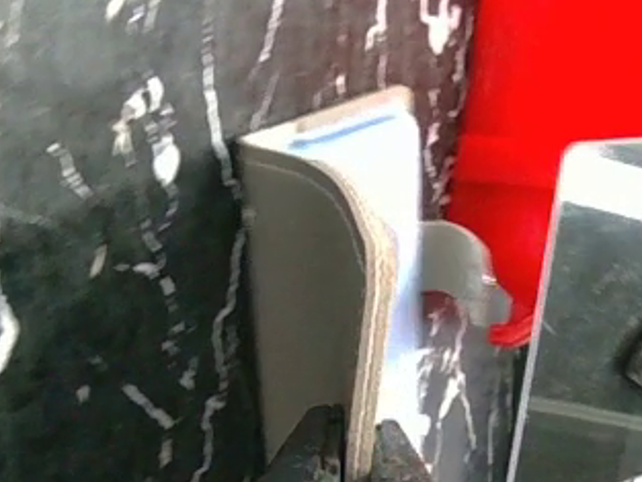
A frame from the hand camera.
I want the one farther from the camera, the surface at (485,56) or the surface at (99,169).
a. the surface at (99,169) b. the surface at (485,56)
b
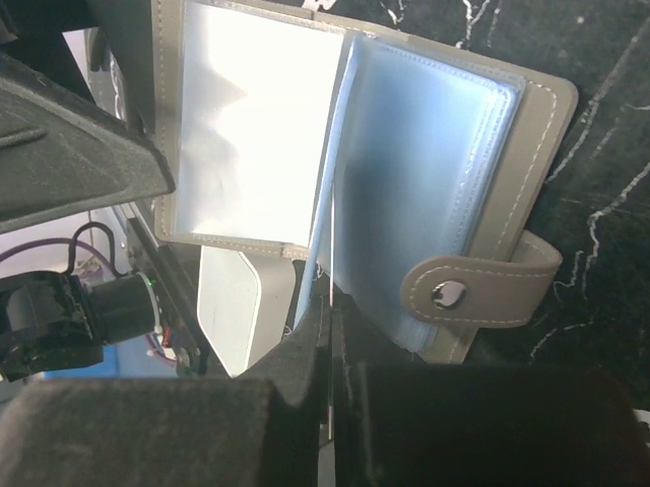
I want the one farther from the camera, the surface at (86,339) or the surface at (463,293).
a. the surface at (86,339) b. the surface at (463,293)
a
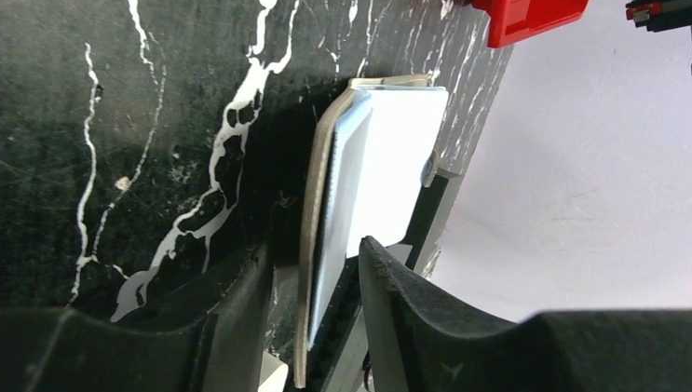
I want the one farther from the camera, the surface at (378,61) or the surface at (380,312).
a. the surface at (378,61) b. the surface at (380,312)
a
